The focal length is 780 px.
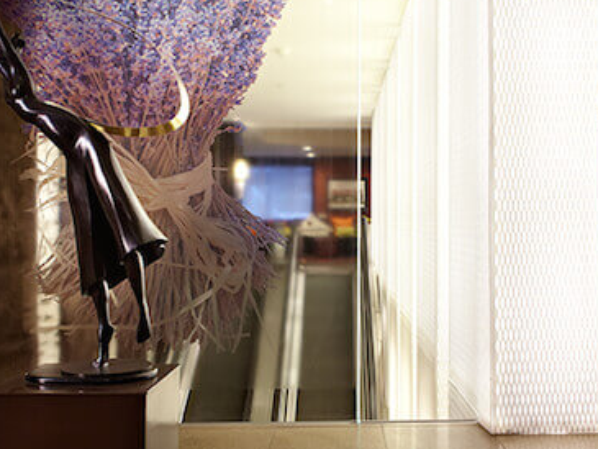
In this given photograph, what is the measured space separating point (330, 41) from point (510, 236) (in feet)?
3.80

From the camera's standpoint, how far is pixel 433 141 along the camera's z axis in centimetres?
361

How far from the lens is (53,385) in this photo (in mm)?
2269

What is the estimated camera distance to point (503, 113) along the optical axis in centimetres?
302

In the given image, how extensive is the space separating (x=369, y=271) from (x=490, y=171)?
2.37 ft

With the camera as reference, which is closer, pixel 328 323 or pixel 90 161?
pixel 90 161

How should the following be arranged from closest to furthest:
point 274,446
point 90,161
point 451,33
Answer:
point 90,161 → point 274,446 → point 451,33

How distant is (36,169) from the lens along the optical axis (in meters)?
3.41

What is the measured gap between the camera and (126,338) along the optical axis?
135 inches

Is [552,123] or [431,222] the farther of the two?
[431,222]

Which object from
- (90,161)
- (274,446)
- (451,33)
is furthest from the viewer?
(451,33)

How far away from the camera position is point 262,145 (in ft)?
11.0

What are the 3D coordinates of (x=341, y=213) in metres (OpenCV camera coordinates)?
(0.19, -0.05, 3.37)

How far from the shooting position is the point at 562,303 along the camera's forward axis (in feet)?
9.92

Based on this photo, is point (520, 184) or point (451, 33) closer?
point (520, 184)

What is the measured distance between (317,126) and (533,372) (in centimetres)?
137

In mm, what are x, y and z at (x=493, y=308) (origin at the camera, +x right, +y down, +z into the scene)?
(772, 335, 3029)

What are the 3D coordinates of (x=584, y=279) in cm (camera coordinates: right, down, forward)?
(114, 22, 302)

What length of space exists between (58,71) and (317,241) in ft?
4.32

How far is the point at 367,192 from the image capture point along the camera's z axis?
3.41 metres

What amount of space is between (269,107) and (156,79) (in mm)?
488

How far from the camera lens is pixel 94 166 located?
2.32 m

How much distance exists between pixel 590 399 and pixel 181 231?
181cm
